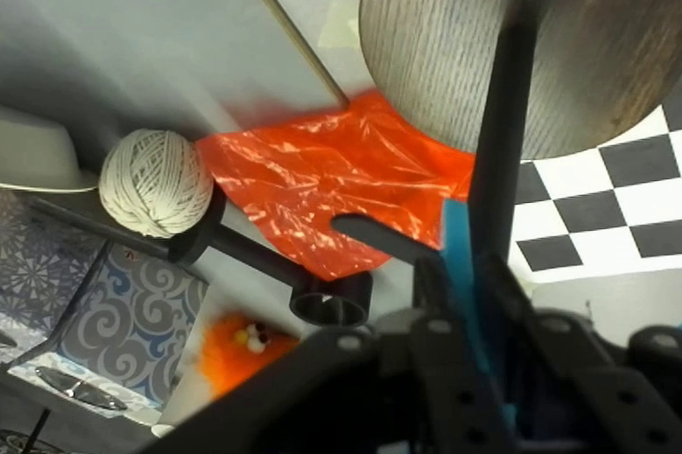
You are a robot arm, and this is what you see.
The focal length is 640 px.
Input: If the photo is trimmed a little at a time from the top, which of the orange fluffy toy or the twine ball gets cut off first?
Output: The twine ball.
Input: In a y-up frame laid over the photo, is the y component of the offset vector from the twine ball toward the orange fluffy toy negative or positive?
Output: Negative.
